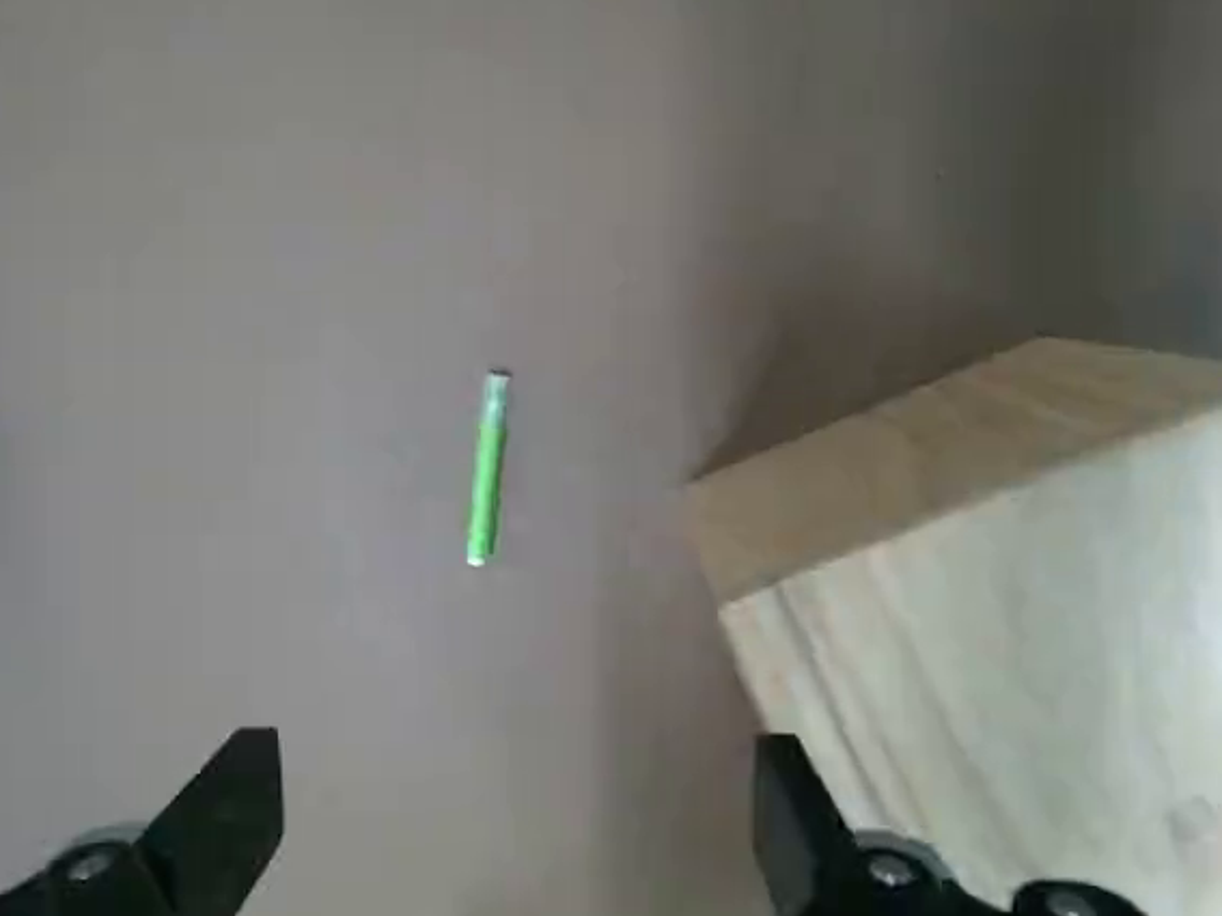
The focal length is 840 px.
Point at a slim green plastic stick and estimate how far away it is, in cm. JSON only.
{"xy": [483, 518], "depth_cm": 57.5}
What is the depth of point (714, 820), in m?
0.623
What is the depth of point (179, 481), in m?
0.579
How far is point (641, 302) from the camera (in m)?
0.540
